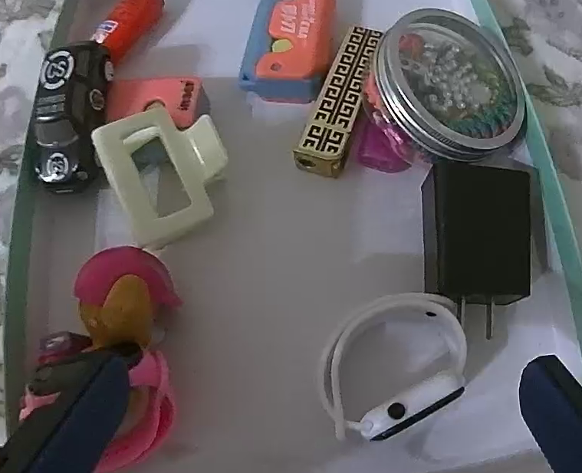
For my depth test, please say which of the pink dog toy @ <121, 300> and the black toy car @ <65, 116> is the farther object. black toy car
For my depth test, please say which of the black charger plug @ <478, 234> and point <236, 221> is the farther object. point <236, 221>
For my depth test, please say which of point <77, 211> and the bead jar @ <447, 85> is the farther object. point <77, 211>
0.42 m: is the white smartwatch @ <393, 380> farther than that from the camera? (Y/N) N
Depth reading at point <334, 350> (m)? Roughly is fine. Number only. 0.17
